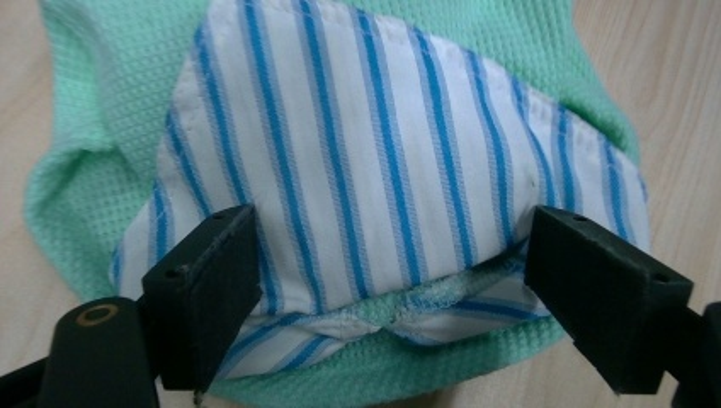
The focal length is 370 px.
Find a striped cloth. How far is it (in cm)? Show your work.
Pixel: (393, 152)
Edges: (347, 343), (455, 46)
Size in the image = √((455 - 347)² + (343 - 46)²) = 316 px
True size ≈ 8.2 cm
Distance from the camera = focal length · true size / size in the image = 370 · 8.2 / 316 = 9.6 cm
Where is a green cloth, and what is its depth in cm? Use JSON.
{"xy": [121, 38], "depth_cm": 9.8}
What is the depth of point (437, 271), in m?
0.093
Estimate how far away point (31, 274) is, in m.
0.107
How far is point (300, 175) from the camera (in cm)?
9.3
